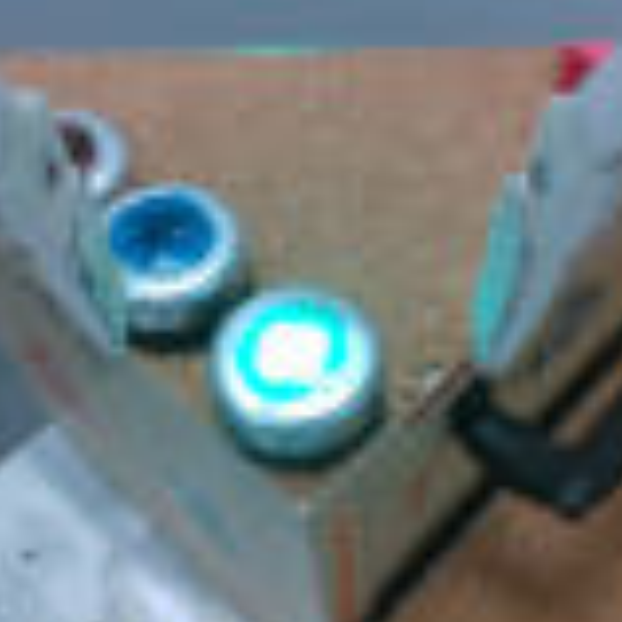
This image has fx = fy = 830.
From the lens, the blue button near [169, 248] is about 34.4 centimetres away.
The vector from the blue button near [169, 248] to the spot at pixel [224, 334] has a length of 4.8 centimetres.
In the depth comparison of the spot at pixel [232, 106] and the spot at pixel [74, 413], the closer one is the spot at pixel [232, 106].
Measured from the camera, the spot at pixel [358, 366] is 31.2 centimetres away.
